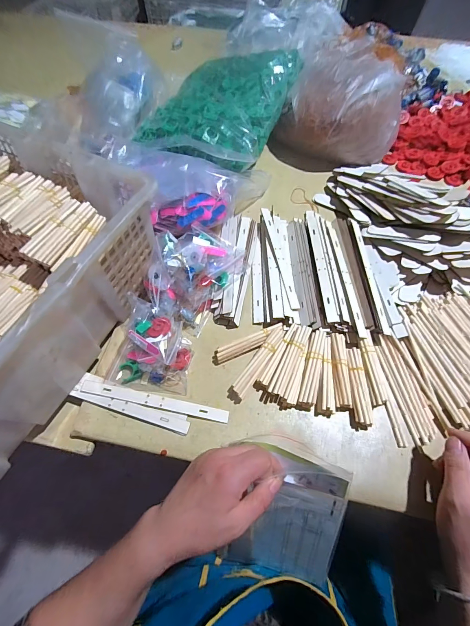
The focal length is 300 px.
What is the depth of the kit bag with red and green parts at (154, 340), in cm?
41.5
